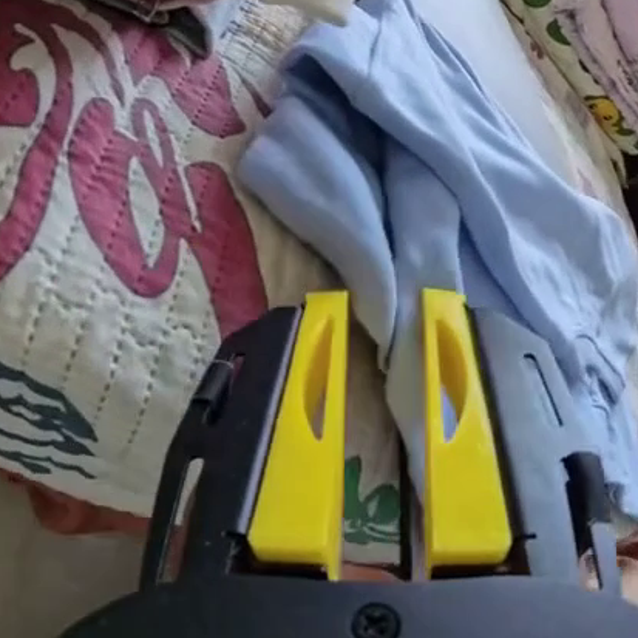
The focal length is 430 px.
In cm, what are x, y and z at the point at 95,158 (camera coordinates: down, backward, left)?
(-6.0, -15.1, 8.9)

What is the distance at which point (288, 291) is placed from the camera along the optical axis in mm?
189

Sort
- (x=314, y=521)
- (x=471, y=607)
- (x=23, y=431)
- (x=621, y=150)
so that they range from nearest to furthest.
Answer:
(x=471, y=607)
(x=314, y=521)
(x=23, y=431)
(x=621, y=150)

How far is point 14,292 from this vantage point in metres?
0.12

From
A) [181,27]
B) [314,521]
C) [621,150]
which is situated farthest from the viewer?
[621,150]

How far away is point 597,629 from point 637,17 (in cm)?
167.0

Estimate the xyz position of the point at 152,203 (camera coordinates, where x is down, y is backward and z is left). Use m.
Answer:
(-0.044, -0.161, 0.066)

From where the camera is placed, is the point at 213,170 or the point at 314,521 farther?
the point at 213,170

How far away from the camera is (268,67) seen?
0.25m

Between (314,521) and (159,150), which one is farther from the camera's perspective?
(159,150)

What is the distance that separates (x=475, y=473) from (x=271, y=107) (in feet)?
0.71

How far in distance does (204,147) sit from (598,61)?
1552 millimetres

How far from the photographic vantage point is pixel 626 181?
1.53 metres

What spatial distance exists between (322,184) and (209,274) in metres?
0.06

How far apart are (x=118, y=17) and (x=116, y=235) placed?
114mm

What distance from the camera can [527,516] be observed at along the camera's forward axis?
0.206ft

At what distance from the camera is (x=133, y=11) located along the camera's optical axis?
0.548 feet

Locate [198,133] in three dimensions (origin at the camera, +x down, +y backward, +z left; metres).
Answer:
(-0.084, -0.187, 0.058)

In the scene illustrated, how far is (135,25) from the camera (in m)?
0.17

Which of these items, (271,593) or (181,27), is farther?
(181,27)

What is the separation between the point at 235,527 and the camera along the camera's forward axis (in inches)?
2.67

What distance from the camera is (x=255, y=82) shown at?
0.766 ft

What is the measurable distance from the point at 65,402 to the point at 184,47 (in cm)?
17.9
